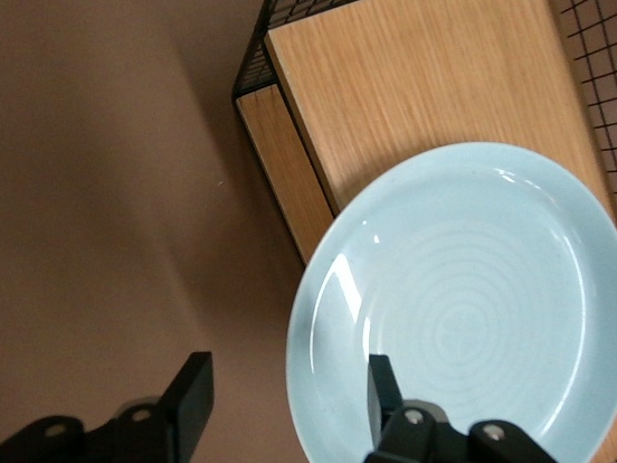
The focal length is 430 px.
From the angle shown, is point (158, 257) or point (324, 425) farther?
point (158, 257)

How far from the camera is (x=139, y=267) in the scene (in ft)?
1.091

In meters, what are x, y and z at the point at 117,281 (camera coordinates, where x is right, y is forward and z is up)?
(-0.143, 0.329, -0.037)

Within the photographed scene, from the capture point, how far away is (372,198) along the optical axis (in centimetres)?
18.7

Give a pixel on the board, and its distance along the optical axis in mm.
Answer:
(430, 73), 207 mm

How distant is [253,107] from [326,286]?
19.0 centimetres

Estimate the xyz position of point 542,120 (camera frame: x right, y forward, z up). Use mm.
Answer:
(124, 223, 59)

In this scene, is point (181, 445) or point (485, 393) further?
point (485, 393)

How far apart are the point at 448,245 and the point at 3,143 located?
1.001 ft

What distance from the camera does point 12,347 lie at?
314 mm

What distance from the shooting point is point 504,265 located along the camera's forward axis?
0.713ft

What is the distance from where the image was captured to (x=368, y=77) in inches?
7.87

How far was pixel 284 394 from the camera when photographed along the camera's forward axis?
14.46 inches

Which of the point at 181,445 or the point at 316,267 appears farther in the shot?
the point at 316,267

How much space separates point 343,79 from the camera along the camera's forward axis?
198mm

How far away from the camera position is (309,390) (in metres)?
0.193

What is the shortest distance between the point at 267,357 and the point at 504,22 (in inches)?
11.42

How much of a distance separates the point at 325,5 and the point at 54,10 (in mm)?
219
